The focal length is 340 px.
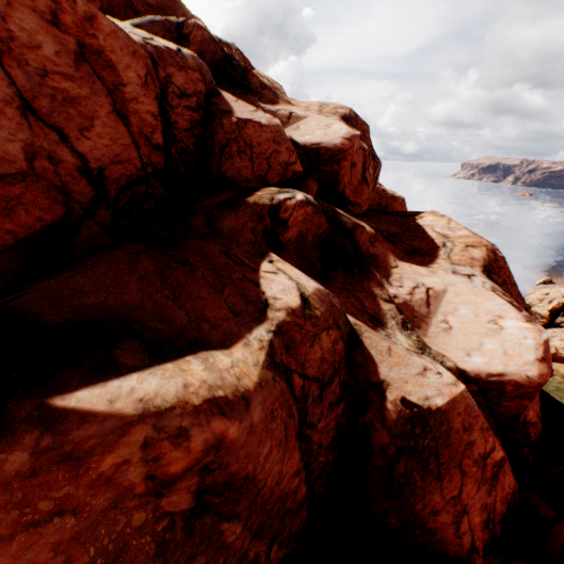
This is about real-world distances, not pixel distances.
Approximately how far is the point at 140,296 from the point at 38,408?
4.79 m

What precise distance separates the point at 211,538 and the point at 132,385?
3832mm

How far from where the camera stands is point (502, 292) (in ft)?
58.5

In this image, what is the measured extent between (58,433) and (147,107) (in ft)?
48.6

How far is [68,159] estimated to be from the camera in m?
12.9

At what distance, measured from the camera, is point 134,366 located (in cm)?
685

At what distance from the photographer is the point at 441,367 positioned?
1333cm

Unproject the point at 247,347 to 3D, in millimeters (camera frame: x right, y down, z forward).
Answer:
(-926, 1723, 9242)

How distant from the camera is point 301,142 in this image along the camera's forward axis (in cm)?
2132

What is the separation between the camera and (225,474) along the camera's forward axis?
23.1ft

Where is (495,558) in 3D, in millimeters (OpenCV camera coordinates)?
(7724, 9980, 12909)

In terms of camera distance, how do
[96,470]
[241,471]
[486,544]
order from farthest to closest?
[486,544], [241,471], [96,470]

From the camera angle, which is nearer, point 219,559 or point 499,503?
point 219,559

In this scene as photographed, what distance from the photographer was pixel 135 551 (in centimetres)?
600

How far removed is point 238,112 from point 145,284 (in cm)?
1269

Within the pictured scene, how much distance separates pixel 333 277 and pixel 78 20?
14513mm

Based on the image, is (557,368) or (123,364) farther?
(557,368)

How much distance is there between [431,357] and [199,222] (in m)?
11.2

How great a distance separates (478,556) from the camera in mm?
12217

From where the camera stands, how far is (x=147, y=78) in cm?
1531

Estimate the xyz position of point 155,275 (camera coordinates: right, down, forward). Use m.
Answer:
(-3.93, -0.22, 10.50)

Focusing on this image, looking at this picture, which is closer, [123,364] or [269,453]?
[123,364]

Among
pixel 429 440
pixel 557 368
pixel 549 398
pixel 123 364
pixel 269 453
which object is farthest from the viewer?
pixel 557 368
